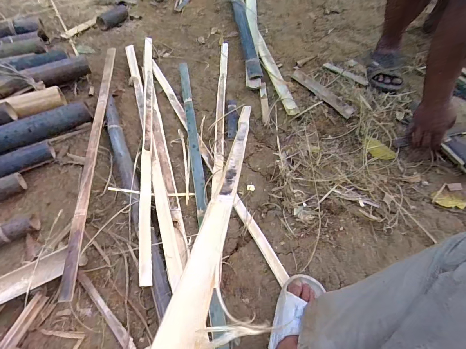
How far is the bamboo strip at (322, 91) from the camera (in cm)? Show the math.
Edges: (294, 71), (352, 114)
Physical size: about 27.7 cm
Apparent size = sqrt((352 - 294)^2 + (114 - 71)^2) = 72 px
Focal length: about 260 px
Depth = focal length * physical size / apparent size = 260 * 27.7 / 72 = 100.0 cm
